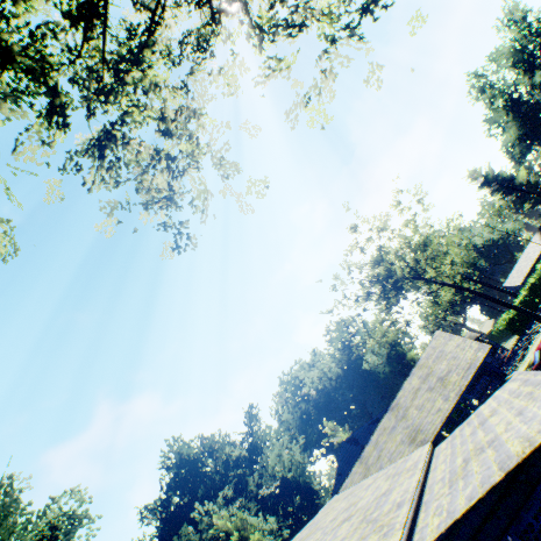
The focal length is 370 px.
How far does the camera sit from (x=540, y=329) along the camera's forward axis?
143 ft

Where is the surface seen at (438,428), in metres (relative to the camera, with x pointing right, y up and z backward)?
(6.37, -6.14, -14.37)

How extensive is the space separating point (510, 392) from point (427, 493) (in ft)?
13.8

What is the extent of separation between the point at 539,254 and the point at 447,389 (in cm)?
6970

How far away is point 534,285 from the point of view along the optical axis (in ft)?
192

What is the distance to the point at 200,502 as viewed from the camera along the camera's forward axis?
4570cm

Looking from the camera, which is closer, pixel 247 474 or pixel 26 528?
pixel 26 528

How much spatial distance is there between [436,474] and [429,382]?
8499mm

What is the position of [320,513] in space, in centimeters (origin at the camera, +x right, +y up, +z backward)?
(227, -1135, -1676)

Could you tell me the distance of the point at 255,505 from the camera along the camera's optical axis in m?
44.1

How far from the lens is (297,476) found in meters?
43.8

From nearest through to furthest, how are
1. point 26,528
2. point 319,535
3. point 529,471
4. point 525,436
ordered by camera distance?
point 529,471
point 525,436
point 319,535
point 26,528

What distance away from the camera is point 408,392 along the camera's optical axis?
19039 millimetres

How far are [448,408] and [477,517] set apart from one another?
10.1 m

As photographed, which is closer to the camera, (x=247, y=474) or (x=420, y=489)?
(x=420, y=489)

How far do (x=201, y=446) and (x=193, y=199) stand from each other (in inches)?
1790

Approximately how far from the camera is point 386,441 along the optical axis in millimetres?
18095

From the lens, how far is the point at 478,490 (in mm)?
5663

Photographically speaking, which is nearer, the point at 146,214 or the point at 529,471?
the point at 529,471

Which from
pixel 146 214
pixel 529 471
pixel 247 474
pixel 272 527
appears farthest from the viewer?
pixel 247 474

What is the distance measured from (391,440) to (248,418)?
43937 millimetres

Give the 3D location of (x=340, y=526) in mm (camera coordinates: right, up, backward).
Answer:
(1955, -7322, -10283)

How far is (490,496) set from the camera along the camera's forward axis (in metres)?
5.35
